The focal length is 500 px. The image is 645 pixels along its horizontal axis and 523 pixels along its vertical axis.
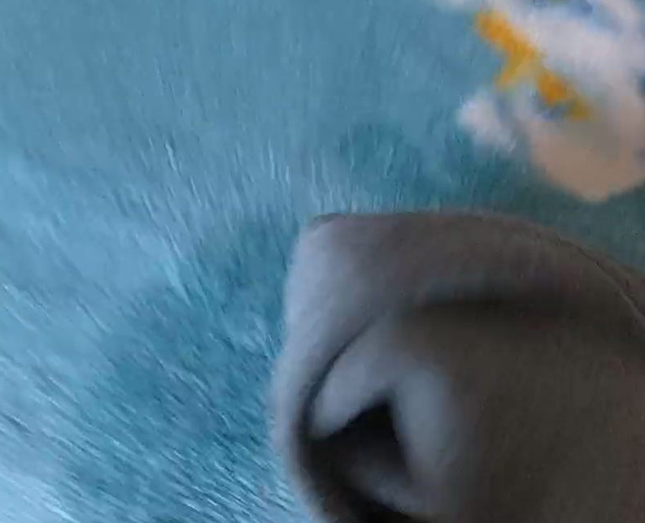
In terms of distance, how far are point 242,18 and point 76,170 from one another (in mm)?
52

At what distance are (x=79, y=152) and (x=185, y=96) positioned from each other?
28mm

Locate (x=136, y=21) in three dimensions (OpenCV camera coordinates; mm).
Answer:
(-45, -62, 108)

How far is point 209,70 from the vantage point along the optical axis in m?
0.110

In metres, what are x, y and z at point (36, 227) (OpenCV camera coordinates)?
(-0.068, -0.012, 0.106)

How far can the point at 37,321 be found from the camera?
0.342ft

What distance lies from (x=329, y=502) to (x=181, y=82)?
0.333 feet

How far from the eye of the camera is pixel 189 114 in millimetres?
110

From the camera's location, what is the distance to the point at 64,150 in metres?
0.107

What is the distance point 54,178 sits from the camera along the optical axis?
0.107m

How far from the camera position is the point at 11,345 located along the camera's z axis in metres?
0.103

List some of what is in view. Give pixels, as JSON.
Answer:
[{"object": "grey sweatshirt", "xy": [551, 405]}]

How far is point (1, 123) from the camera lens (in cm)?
10.5

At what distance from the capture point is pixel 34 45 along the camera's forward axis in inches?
4.15
